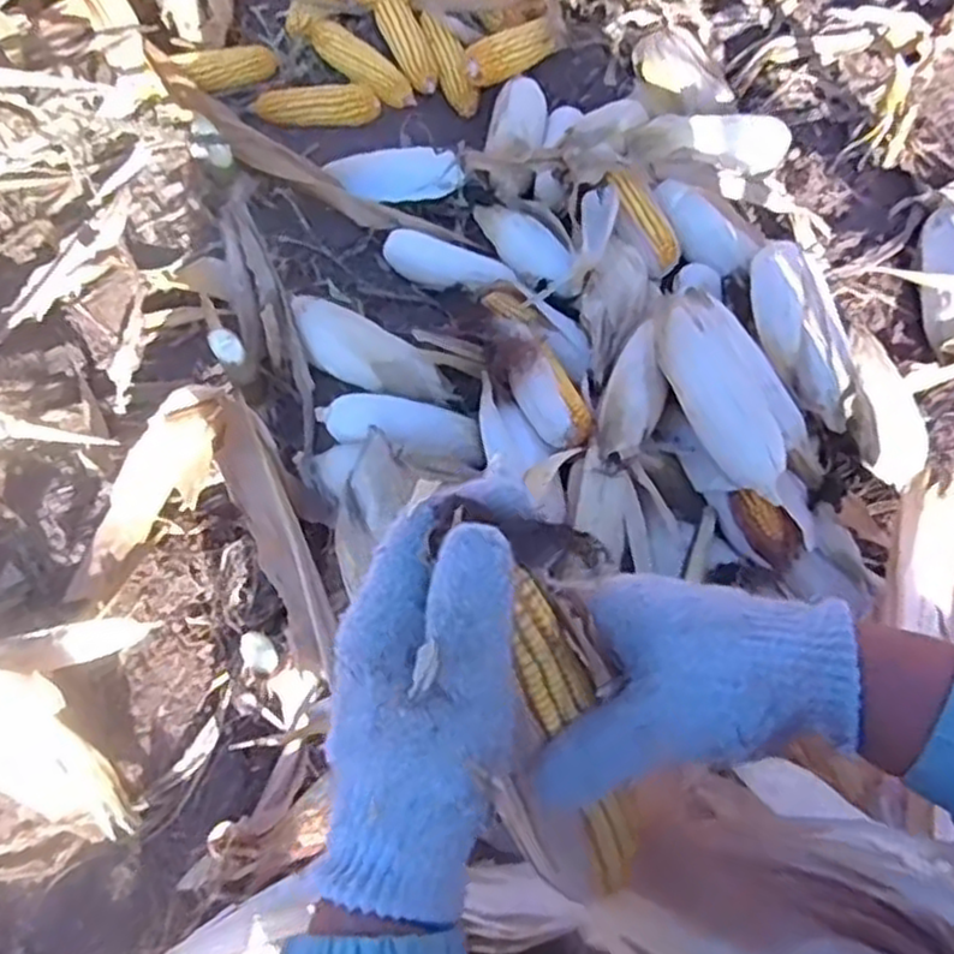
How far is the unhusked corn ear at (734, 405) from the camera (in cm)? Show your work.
Endpoints: (663, 296), (778, 479)
Real size ~ 21.0 cm
Apparent size = sqrt((778 - 663)**2 + (479 - 296)**2) = 216 px
Focal length ~ 840 px
Depth = focal length * real size / apparent size = 840 * 21.0 / 216 = 81.7 cm
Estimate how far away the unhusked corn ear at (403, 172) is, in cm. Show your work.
Endpoints: (325, 171), (458, 159)
Real size ~ 17.3 cm
Apparent size = sqrt((458 - 325)**2 + (171 - 159)**2) = 134 px
Depth = focal length * real size / apparent size = 840 * 17.3 / 134 = 108.4 cm
